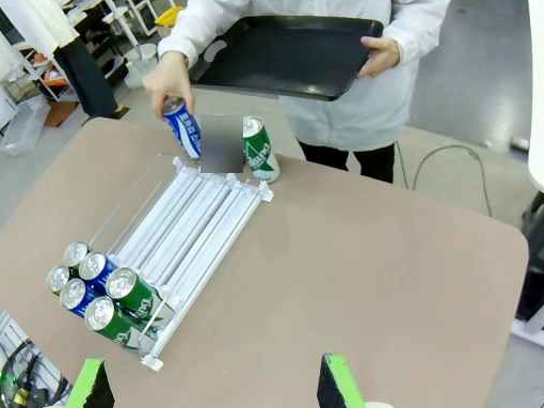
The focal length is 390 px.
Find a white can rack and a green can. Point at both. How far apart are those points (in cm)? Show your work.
White can rack: pixel (186, 217), depth ~ 75.3 cm
Green can: pixel (106, 318), depth ~ 52.6 cm
Gap across the image ~ 18.2 cm
Depth gap = 75.3 - 52.6 = 22.7 cm
Distance = sqrt(gap across the image**2 + depth gap**2) = sqrt(18.2**2 + 22.7**2) = 29.1 cm
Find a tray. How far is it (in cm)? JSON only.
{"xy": [312, 57], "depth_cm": 63.0}
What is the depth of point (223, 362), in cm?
58.2
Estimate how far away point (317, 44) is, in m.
0.64
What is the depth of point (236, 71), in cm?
70.1
